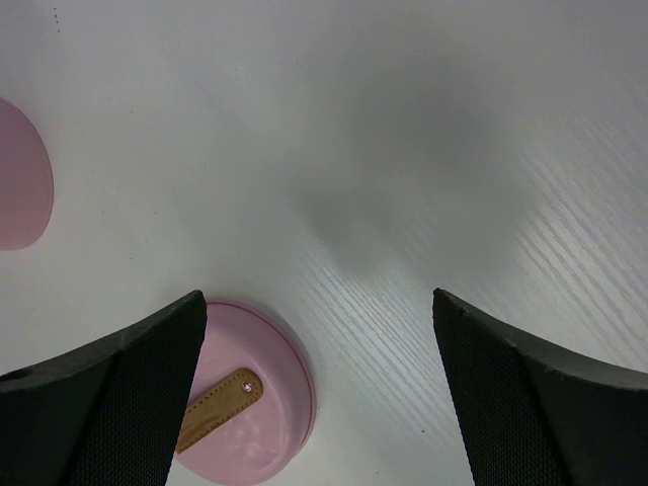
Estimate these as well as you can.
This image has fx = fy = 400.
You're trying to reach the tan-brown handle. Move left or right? left
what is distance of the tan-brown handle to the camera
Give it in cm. 20.6
